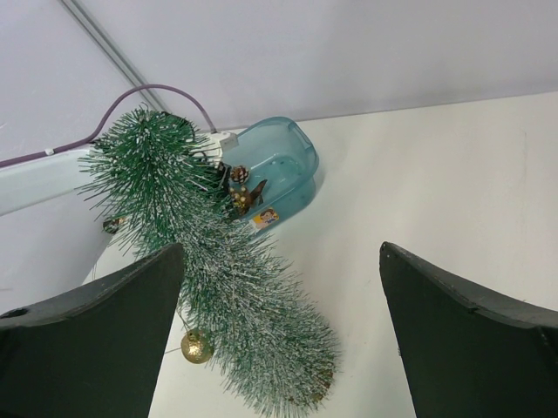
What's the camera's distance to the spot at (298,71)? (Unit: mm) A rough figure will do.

about 741 mm

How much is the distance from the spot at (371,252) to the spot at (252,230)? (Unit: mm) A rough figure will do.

about 214 mm

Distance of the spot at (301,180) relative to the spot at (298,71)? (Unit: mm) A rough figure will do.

about 287 mm

